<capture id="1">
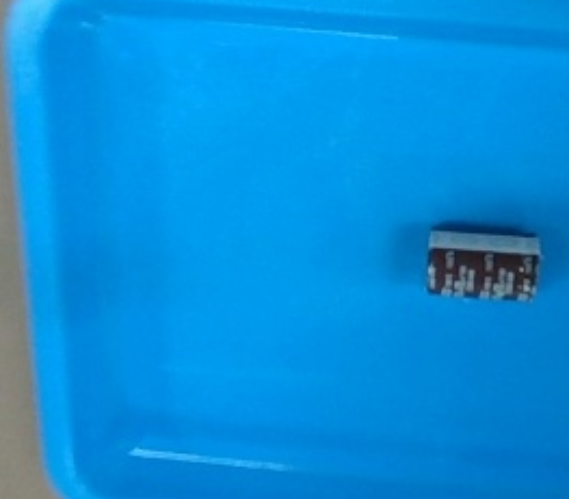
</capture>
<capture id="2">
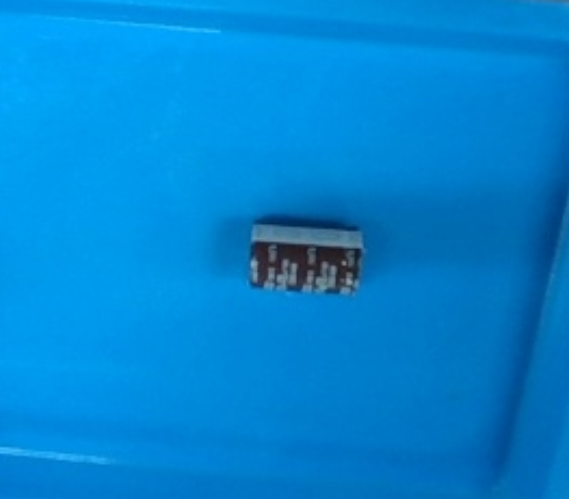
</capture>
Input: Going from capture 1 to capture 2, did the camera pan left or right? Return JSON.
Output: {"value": "right"}
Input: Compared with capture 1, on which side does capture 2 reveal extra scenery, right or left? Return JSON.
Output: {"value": "right"}
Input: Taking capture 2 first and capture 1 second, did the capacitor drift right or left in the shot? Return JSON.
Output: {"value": "right"}
